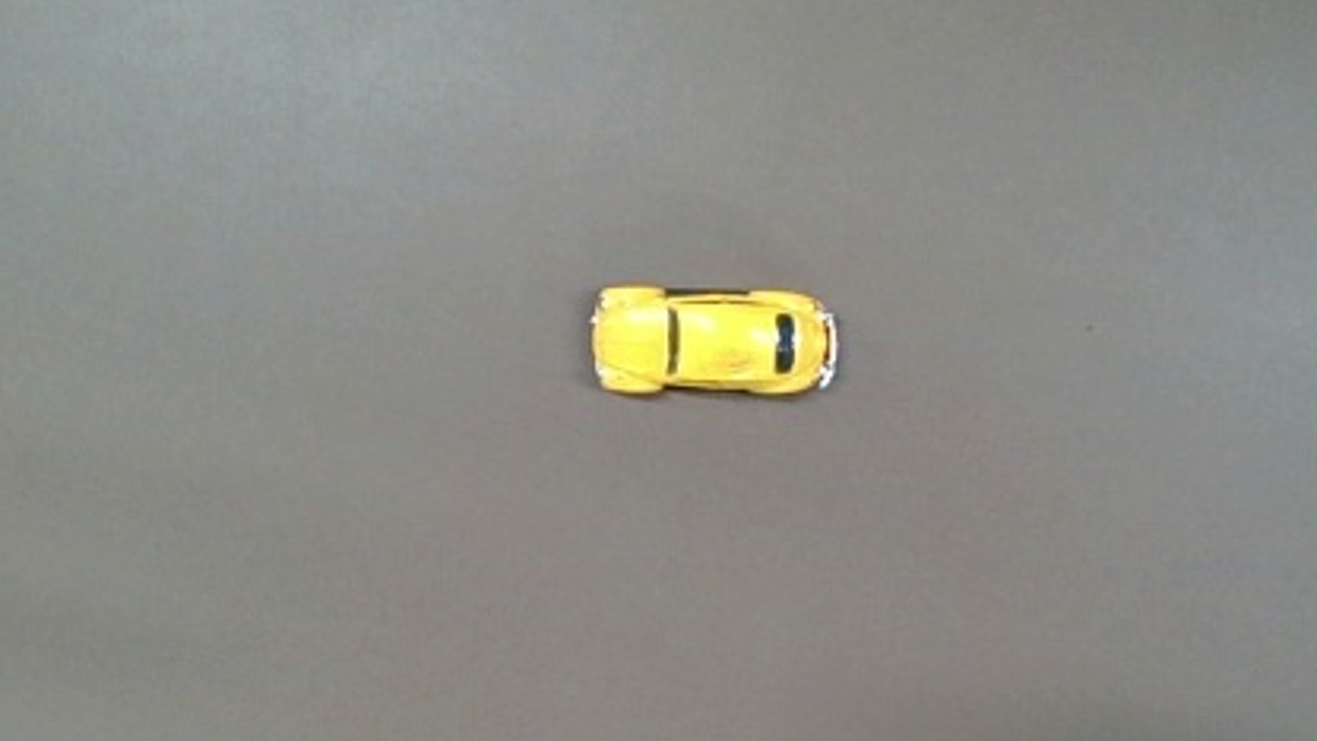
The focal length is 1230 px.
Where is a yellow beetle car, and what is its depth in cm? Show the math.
Position in the image: (656, 337)
Edges: (593, 340), (834, 340)
Span in pixels = 834 - 593 = 241 px
Actual span ≈ 10.8 cm
Distance = focal length × actual span / span in pixels = 1230 × 10.8 / 241 = 55.1 cm
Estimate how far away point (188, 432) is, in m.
0.598
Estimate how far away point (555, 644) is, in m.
0.608
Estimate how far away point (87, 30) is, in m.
0.567
